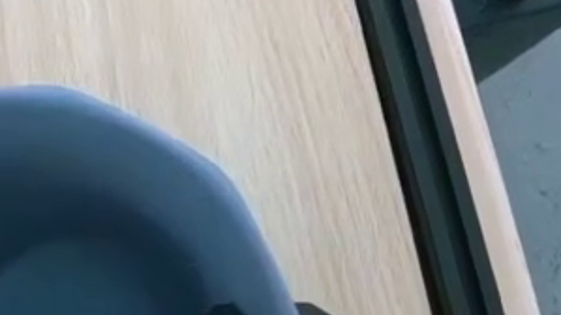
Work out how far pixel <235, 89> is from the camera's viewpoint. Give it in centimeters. 20.2 cm from the camera.
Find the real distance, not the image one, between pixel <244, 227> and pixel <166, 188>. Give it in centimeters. About 2.3 cm.
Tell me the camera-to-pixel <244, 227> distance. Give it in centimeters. I'd estimate 9.1 cm.
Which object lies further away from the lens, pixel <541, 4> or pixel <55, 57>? It would be pixel <541, 4>.
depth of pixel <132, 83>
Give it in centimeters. About 19.5 cm.
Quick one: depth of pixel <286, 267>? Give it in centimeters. It's about 19.1 cm away.
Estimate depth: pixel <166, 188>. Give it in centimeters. Roughly 10.8 cm.
